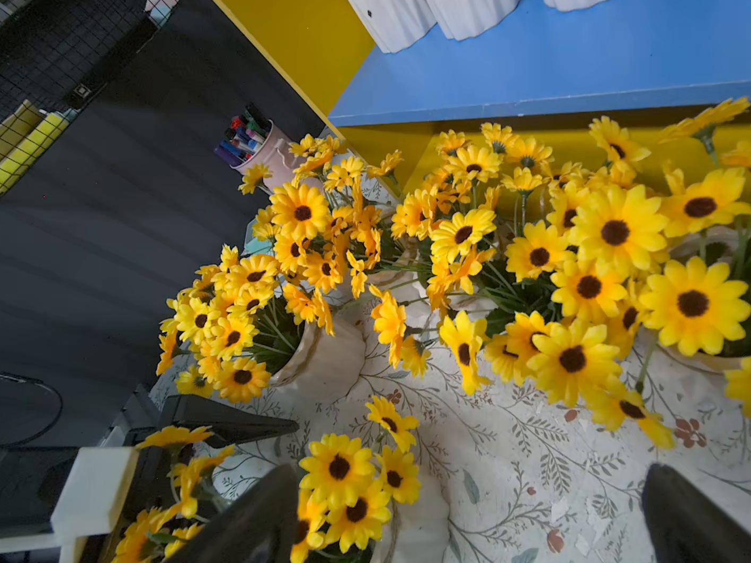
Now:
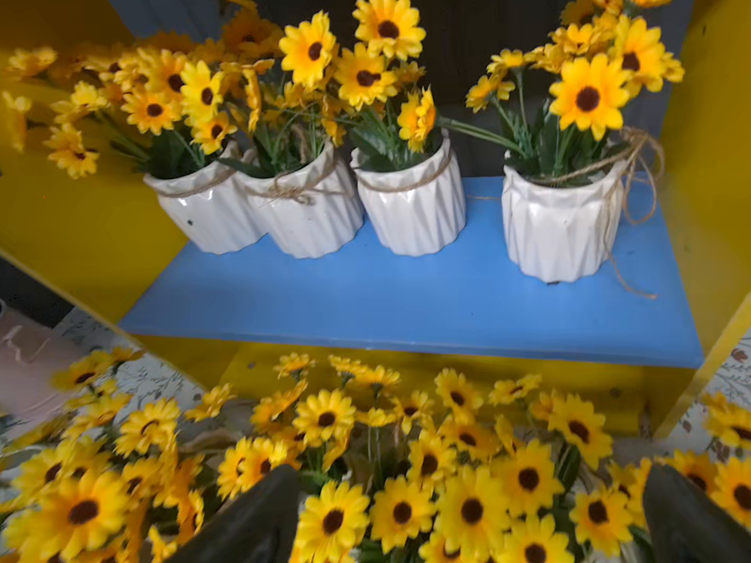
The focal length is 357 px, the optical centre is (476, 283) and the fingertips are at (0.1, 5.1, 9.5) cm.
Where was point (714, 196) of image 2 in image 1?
out of view
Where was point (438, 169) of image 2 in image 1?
out of view
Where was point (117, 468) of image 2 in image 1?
[322, 194]
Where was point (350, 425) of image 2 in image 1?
[495, 174]
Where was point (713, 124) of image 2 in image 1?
out of view
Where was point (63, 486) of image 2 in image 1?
[289, 190]
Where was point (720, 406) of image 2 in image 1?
out of view
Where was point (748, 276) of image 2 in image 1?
out of view
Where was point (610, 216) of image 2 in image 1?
out of view
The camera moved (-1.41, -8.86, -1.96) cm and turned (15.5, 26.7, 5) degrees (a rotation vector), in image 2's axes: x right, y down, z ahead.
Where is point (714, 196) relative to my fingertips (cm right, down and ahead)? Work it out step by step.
Match in image 1: out of view, so can't triangulate
Depth by eye ≈ 22.8 cm
Right of the camera ≈ 15.2 cm
Down from the camera ≈ -5.2 cm
Offset = (right, down, depth) - fingertips = (15.2, -5.2, 22.8) - (0.1, 5.1, 9.5) = (15.1, -10.3, 13.3) cm
Is that point where the fingertips would close? no
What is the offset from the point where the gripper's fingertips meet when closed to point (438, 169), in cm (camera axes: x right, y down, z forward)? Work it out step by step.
Match in image 1: out of view, so can't triangulate
Depth by eye ≈ 28.7 cm
Right of the camera ≈ -3.1 cm
Down from the camera ≈ -8.6 cm
Offset = (right, down, depth) - fingertips = (-3.1, -8.6, 28.7) - (0.1, 5.1, 9.5) = (-3.2, -13.7, 19.2) cm
Is that point where the fingertips would close? no
